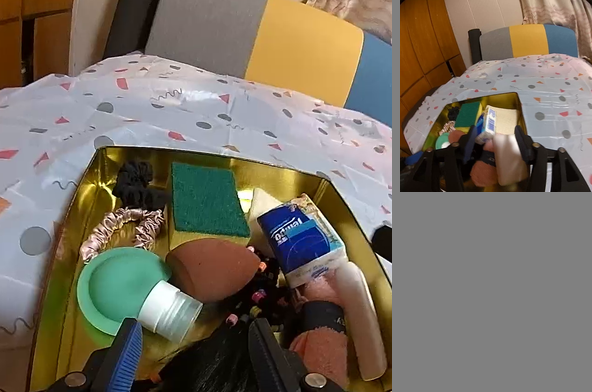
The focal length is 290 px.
checking depth order, the tissue pack at pixel (303,238) or the surface at (227,77) nearer the camera? Answer in JSON.
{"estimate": "tissue pack at pixel (303,238)"}
checking depth order, the surface at (348,188) or the surface at (379,303) nearer the camera? Answer in JSON.
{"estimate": "surface at (379,303)"}
checking depth order, the surface at (230,260) or the surface at (341,55) nearer the camera? Answer in JSON.
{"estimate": "surface at (230,260)"}
